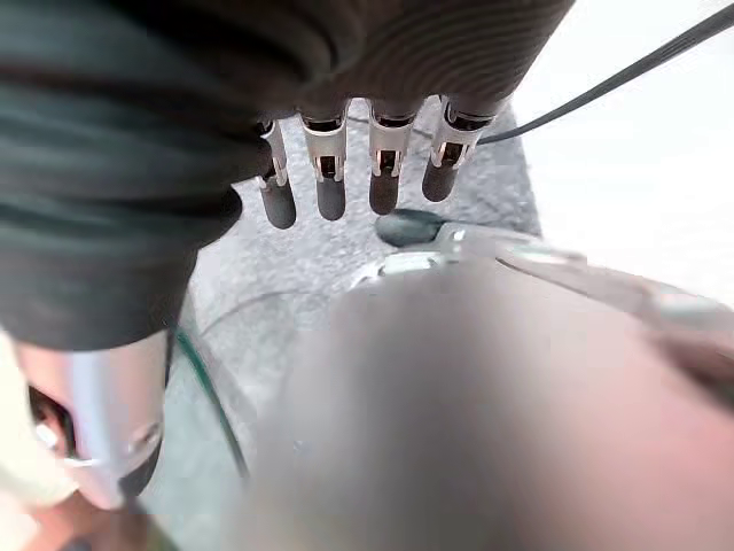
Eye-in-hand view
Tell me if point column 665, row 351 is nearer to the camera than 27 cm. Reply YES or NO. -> YES
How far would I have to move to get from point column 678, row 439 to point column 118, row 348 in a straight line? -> 12.6 cm
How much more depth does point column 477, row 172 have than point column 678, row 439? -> 52.0 cm
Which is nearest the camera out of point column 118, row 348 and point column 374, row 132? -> point column 118, row 348
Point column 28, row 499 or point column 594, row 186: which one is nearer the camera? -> point column 28, row 499
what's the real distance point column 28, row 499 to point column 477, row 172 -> 70.2 cm
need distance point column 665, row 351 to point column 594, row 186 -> 58.2 cm
